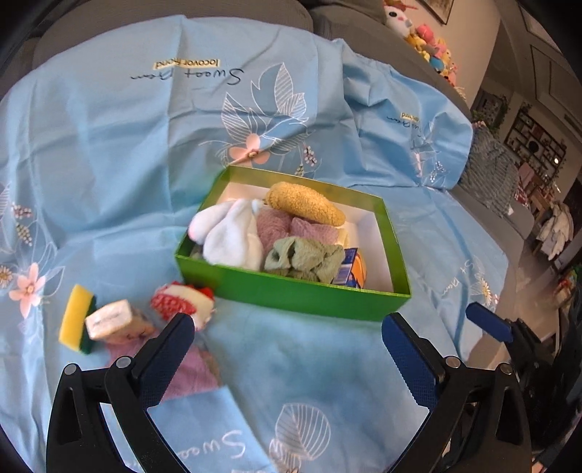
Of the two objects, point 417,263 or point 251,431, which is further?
point 417,263

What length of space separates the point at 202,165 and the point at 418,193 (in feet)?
2.037

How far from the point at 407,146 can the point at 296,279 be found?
0.507 m

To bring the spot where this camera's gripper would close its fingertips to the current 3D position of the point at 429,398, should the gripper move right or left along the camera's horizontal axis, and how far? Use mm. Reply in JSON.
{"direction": "right", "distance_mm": 51}

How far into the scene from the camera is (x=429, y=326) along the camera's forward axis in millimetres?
300

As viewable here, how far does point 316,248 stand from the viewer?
22.8 centimetres

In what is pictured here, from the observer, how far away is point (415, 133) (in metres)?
0.487

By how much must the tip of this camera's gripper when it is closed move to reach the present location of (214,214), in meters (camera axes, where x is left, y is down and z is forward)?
(0.076, -0.069, 0.088)

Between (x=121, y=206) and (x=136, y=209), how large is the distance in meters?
0.028

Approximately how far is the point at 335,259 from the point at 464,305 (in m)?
0.328

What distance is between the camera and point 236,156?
0.335 m

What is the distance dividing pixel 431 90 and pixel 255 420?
87.8 centimetres

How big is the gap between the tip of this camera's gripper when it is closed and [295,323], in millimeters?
144

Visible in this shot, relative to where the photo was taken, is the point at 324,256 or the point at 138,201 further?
the point at 138,201

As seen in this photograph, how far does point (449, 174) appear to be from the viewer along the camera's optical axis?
62.2 cm

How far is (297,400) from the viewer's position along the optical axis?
0.199 m

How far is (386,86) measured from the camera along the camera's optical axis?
1.342ft

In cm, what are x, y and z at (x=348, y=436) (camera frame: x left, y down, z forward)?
(-6.6, 20.7, 17.7)

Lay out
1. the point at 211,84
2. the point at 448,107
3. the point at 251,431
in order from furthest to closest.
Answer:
the point at 448,107
the point at 211,84
the point at 251,431

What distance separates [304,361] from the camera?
23.3 centimetres

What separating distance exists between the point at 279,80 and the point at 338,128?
0.189 m

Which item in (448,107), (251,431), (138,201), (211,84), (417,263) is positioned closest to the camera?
(251,431)

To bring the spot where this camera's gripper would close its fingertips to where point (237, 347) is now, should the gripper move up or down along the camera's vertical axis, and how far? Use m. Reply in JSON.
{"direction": "down", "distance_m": 0.077}

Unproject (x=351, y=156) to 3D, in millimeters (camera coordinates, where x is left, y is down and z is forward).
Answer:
(-150, -220, 488)

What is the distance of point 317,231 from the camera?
0.292 meters

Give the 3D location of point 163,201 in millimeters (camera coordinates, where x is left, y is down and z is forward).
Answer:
(204, -76, 318)

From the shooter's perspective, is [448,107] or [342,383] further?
[448,107]
